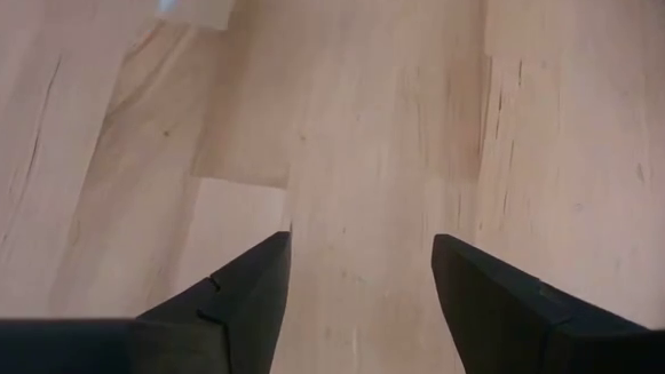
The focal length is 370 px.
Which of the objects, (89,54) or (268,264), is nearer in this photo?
(268,264)

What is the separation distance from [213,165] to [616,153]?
0.201 metres

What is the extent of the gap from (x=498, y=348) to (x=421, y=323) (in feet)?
0.306

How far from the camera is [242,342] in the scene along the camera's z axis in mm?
67

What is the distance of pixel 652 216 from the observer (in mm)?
181

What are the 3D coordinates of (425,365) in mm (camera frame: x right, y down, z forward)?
(39, 76, 157)

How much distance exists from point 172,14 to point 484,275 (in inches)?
7.44

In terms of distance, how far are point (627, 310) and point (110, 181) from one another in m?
0.243

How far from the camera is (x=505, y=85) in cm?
19.1

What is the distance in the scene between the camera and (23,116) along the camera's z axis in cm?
16.8

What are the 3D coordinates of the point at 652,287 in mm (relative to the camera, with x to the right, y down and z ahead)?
(151, 48, 173)

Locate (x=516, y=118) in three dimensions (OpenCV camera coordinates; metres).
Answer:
(0.094, -0.035, 0.187)

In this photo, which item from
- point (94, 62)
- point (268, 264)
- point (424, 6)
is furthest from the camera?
point (424, 6)

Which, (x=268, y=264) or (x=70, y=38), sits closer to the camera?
(x=268, y=264)

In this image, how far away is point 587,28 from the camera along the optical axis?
204mm

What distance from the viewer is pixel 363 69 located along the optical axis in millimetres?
187

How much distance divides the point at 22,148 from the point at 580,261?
26.1 centimetres

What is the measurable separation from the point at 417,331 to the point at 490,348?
90 mm

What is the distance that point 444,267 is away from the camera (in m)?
0.096

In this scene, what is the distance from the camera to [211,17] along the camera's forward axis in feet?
0.613

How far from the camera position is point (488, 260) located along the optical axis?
0.085 meters

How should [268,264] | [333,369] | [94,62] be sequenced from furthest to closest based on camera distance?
1. [94,62]
2. [333,369]
3. [268,264]
